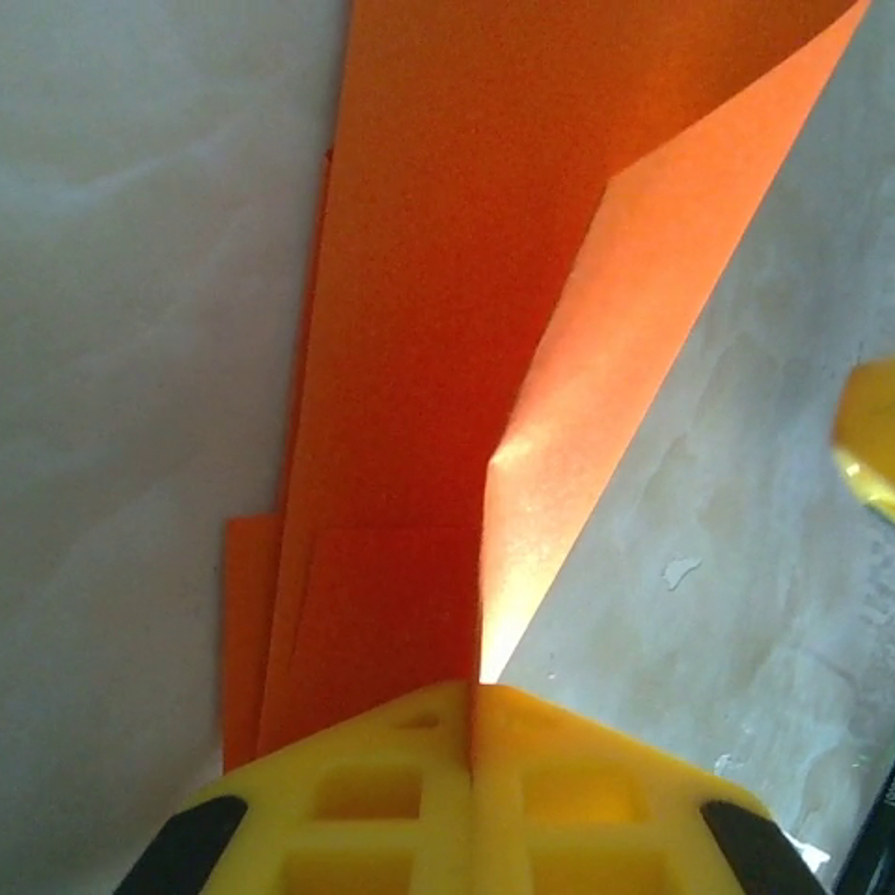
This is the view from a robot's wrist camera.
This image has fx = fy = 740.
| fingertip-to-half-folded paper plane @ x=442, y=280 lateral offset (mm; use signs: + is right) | -4 |
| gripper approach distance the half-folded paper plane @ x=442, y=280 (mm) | 16 |
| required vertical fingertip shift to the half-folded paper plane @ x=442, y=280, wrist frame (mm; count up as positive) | 53 |
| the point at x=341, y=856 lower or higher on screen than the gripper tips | lower |
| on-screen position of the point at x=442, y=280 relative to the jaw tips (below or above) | above |
